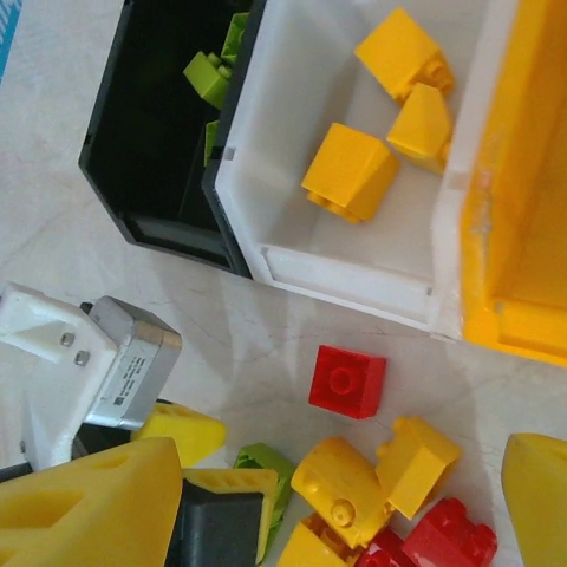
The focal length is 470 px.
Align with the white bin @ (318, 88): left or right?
Left.

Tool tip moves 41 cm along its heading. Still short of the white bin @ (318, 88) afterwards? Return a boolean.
False

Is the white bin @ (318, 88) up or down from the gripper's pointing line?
Up.

